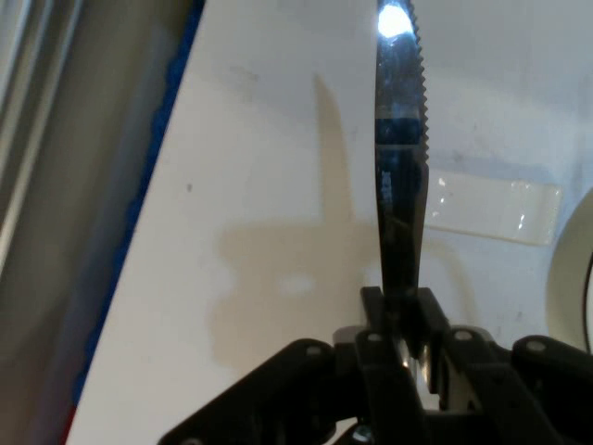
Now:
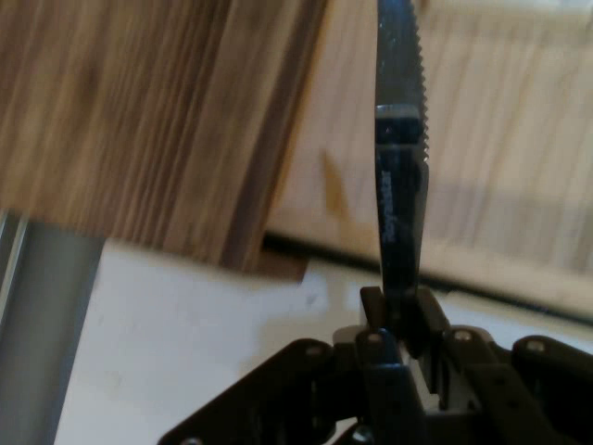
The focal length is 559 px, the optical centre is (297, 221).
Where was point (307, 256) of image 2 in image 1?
out of view
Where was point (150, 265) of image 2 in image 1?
out of view
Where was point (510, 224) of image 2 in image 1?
out of view
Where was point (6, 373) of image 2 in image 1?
[88, 75]
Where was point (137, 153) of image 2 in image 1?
out of view
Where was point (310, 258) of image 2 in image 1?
out of view
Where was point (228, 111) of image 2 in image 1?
out of view
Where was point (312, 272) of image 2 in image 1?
out of view
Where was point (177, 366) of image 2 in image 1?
[330, 74]
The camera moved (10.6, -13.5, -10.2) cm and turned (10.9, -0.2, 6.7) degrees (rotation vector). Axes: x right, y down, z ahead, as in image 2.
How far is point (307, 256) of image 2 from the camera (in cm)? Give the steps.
In image 1: out of view, so can't triangulate
Depth ~ 33.7 cm
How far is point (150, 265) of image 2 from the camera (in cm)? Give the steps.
In image 1: out of view, so can't triangulate
Depth ~ 45.1 cm
